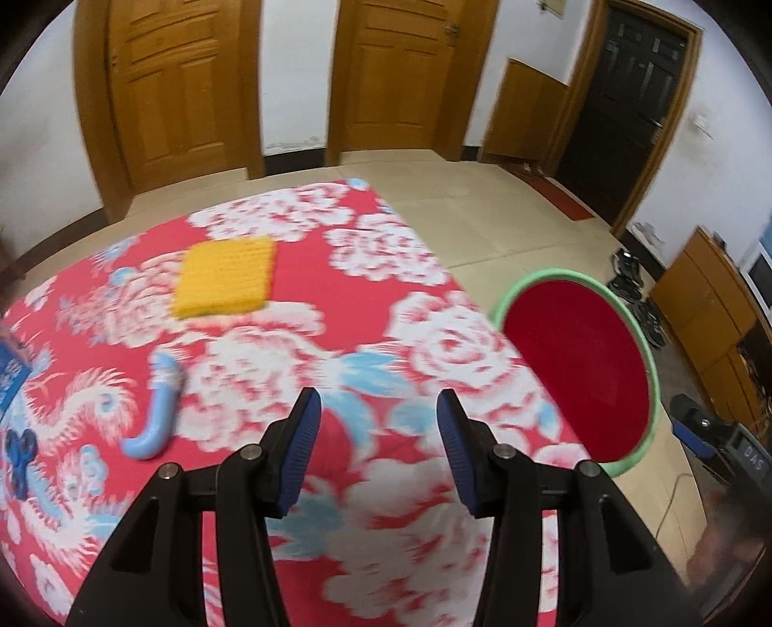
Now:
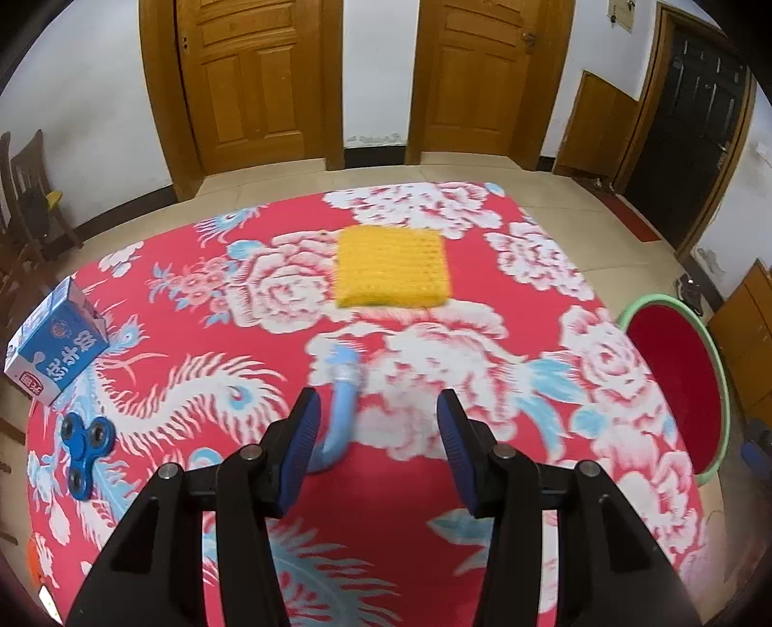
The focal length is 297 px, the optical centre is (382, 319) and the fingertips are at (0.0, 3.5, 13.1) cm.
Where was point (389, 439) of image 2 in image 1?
[200, 433]
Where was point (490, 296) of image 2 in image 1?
[313, 294]
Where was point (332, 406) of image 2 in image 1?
[151, 406]
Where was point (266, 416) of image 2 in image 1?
[121, 416]
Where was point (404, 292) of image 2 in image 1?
[224, 300]
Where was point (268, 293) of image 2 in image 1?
[131, 313]
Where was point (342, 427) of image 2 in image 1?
[157, 423]
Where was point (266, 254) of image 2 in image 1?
[135, 278]
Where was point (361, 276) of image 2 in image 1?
[192, 290]
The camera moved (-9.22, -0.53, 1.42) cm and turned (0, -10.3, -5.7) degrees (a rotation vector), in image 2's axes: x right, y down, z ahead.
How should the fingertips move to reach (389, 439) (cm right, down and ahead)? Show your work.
Same point in image 1: (200, 433)
Lens distortion: too large to triangulate
Estimated depth: about 15.0 cm
Right of the camera: about 0.4 cm
Down from the camera: about 6.4 cm
Offset = (right, down, depth) - fingertips = (0.4, 6.4, 15.0) - (0.0, 3.5, 13.1) = (0.4, 2.9, 1.9) cm
Would closing now pinch that exact spot? no
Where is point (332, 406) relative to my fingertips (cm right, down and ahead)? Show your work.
Same point in image 1: (151, 406)
Lens distortion: too large to triangulate
Estimated depth: about 14.4 cm
Right of the camera: about -2.5 cm
Down from the camera: about 4.4 cm
Offset = (right, down, depth) - fingertips = (-2.5, 4.4, 14.4) - (0.0, 3.5, 13.1) = (-2.5, 0.9, 1.3) cm
Would closing now pinch that exact spot? maybe
